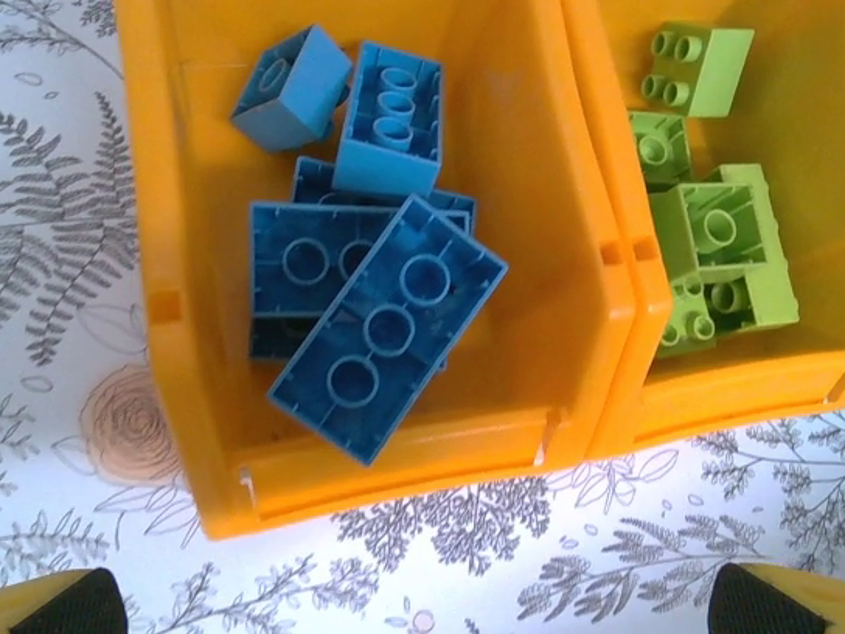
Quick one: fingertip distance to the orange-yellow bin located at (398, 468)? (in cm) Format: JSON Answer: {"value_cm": 8.5}
